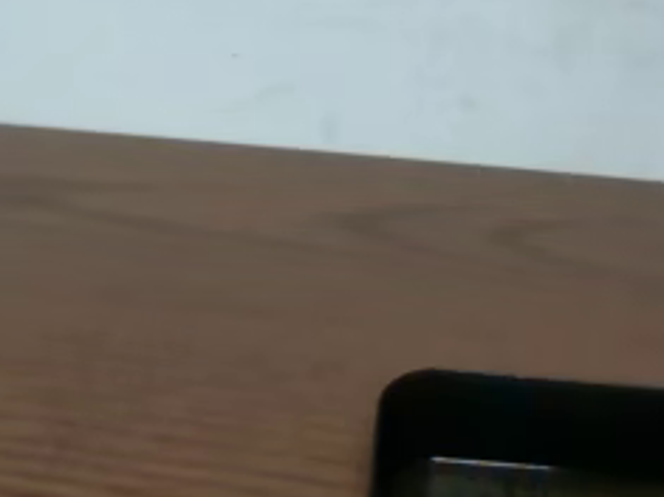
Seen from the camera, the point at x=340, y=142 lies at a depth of 0.604 meters.
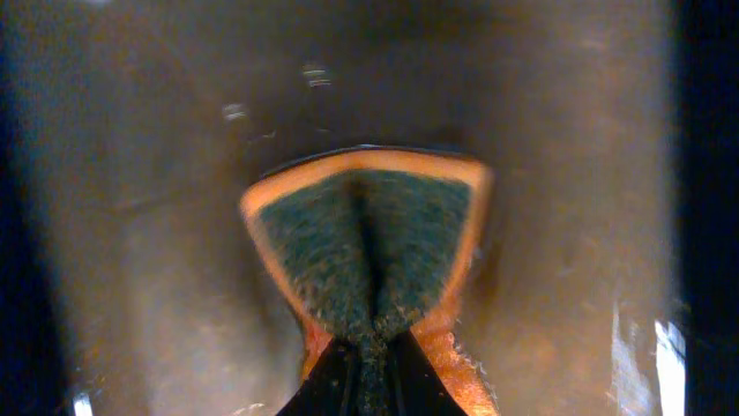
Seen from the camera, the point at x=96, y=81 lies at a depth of 0.098 meters.
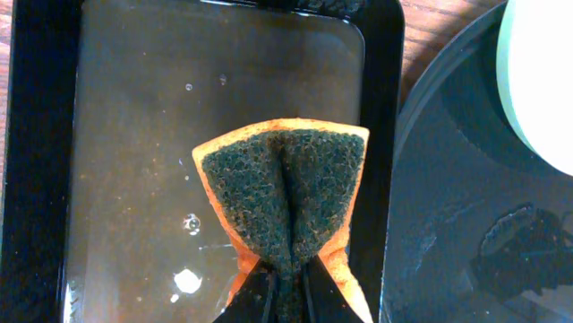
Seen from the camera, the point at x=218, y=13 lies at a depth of 0.177 meters.
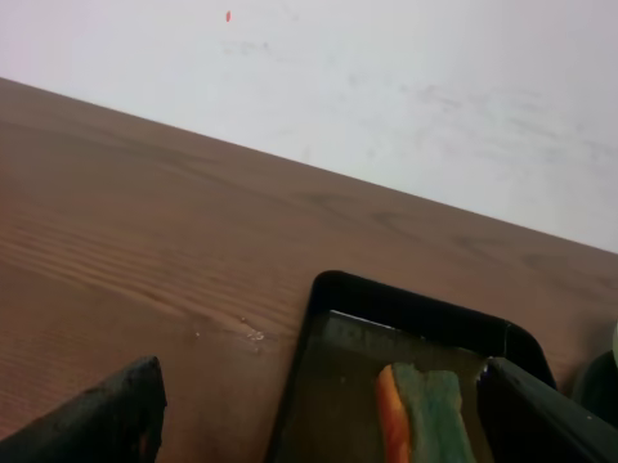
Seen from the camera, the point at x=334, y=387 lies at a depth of 0.287 meters.
